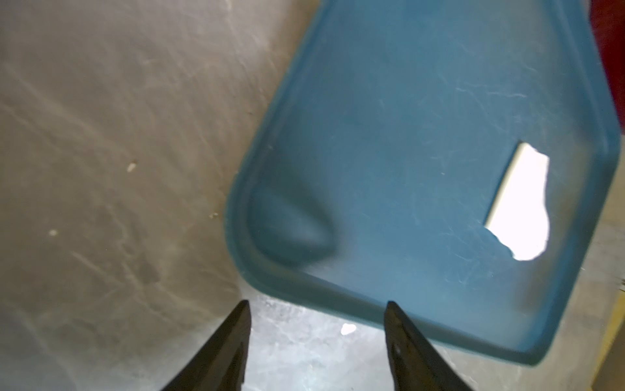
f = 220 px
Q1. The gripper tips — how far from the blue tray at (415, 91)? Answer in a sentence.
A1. The straight-line distance between the gripper tips and the blue tray at (415, 91) is 12 centimeters.

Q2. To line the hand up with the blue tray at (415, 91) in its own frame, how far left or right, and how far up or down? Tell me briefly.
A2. You'd move 6 centimeters to the right and 8 centimeters up.

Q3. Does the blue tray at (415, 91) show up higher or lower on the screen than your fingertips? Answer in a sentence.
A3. The blue tray at (415, 91) is higher in the picture.

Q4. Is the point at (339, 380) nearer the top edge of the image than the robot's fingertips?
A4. No.

